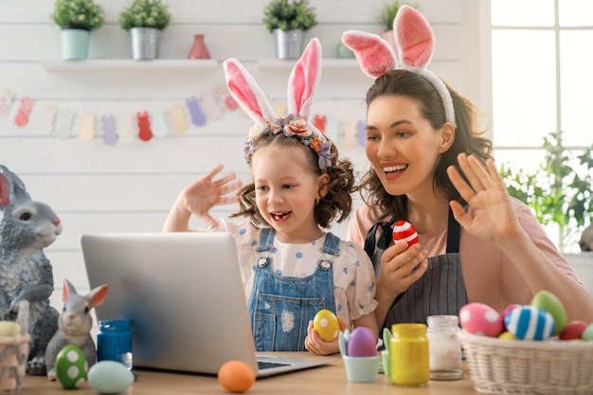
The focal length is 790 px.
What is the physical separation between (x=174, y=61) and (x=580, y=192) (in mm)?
1975

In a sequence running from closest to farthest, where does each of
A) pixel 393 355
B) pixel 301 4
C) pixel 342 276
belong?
pixel 393 355
pixel 342 276
pixel 301 4

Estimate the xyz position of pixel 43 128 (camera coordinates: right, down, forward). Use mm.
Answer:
(-1211, -330, 3775)

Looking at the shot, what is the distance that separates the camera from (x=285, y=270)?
196 cm

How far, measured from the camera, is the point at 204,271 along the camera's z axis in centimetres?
134

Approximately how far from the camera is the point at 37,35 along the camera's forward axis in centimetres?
380

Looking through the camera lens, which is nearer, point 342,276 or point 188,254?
point 188,254

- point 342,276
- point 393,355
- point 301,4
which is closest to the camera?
point 393,355

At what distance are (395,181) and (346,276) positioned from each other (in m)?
0.29

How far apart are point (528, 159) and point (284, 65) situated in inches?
52.0

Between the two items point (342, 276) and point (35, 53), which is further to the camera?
point (35, 53)

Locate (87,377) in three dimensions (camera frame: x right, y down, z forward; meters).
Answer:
(-0.34, 0.29, 1.29)

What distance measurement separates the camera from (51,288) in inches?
56.8

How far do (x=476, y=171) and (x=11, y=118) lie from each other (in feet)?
9.07

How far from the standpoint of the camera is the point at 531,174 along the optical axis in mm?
3820

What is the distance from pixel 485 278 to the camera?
6.78 feet

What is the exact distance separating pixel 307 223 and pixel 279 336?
0.32 m

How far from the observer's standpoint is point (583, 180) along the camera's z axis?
3.75m

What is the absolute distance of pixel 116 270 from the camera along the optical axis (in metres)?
1.47

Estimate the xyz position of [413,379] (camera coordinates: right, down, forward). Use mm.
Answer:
(188, 293, 1271)

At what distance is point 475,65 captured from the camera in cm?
386

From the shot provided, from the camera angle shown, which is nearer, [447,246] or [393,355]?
[393,355]

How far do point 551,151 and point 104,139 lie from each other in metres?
2.13
